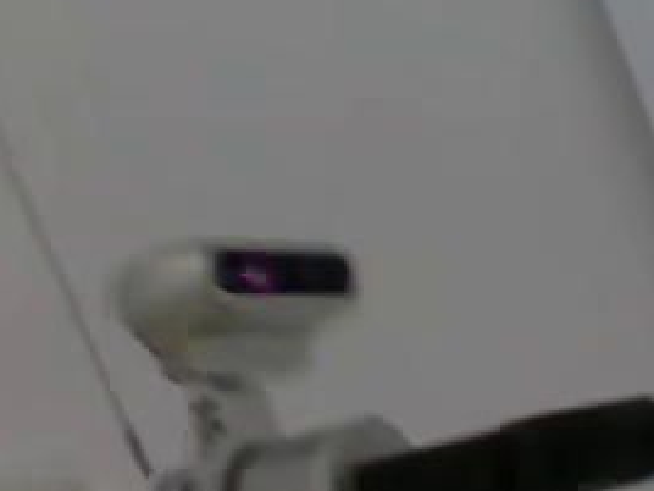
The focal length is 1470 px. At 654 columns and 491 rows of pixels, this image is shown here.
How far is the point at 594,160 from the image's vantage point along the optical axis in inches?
35.31

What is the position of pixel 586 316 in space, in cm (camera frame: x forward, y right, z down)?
(89.6, 15.9, 4.3)

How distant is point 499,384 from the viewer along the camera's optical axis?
2.889 ft

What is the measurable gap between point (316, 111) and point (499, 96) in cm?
11.4

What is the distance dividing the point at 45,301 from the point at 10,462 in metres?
0.086

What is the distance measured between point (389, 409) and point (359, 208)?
0.118 meters

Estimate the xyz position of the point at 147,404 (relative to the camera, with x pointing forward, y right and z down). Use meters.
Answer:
(0.818, -0.098, 0.087)

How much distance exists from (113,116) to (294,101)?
3.99 inches

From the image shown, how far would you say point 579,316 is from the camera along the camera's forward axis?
895 mm

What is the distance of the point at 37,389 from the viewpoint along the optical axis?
799 mm

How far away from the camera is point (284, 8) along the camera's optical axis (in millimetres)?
835

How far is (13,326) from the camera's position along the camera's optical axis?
79.7cm

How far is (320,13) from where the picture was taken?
33.12 inches

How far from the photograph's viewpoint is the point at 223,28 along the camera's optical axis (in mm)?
824

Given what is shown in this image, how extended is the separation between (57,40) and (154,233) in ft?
0.374

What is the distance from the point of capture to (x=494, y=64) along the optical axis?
875mm

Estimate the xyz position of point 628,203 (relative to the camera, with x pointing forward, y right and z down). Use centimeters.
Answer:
(90.4, 18.6, -2.6)
